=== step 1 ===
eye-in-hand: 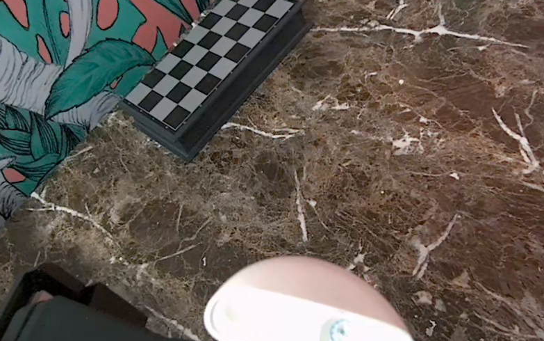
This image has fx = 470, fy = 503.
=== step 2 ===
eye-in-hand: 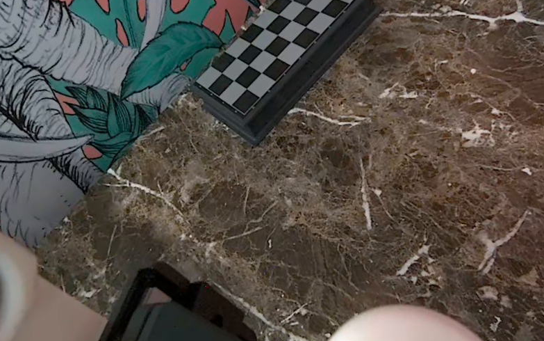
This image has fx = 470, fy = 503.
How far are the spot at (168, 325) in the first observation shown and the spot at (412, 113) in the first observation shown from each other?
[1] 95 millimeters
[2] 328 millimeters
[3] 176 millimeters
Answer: [2]
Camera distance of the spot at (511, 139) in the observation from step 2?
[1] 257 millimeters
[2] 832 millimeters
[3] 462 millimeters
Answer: [3]
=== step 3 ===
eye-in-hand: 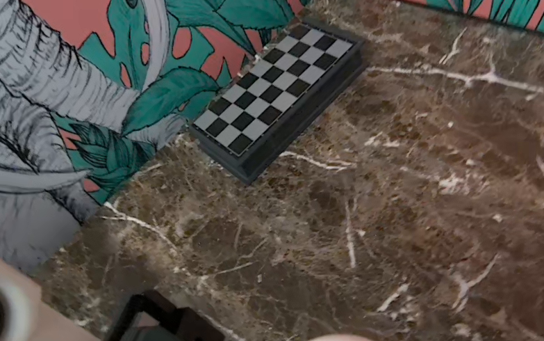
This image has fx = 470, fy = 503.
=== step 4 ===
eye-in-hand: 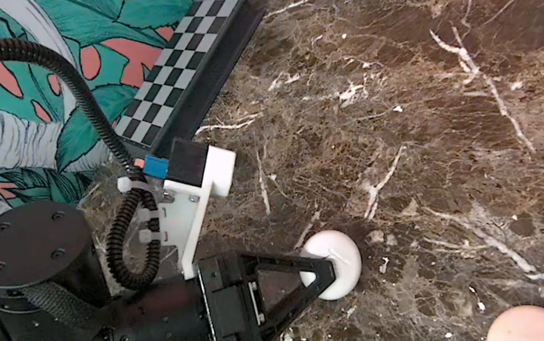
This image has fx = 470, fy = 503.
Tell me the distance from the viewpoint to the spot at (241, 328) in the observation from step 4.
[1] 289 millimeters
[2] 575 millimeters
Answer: [1]
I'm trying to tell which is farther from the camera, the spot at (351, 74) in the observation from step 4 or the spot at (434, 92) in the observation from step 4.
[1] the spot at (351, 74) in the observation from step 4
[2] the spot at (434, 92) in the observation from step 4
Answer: [1]
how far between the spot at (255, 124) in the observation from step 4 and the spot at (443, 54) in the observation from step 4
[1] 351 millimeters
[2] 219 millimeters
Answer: [2]
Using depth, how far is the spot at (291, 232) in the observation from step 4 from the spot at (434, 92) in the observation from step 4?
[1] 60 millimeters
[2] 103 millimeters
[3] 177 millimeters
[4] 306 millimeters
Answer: [3]
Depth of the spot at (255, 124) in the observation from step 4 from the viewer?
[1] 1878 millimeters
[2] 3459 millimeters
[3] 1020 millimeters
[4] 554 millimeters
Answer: [4]
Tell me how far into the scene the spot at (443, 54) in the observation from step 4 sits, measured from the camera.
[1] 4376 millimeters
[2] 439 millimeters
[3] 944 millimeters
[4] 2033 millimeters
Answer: [2]
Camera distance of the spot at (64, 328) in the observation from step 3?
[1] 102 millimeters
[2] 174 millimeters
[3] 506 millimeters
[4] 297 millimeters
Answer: [2]
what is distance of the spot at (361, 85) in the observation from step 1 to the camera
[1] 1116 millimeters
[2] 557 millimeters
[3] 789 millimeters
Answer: [2]
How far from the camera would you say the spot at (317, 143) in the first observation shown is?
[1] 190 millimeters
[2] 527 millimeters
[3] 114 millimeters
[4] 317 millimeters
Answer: [2]
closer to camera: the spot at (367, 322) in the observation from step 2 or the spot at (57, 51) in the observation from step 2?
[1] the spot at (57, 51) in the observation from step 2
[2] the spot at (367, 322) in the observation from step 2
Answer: [2]
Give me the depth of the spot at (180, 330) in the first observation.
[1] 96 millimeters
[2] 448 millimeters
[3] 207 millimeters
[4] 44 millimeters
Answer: [2]
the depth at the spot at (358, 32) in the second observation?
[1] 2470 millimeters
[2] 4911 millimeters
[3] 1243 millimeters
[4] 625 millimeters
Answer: [4]
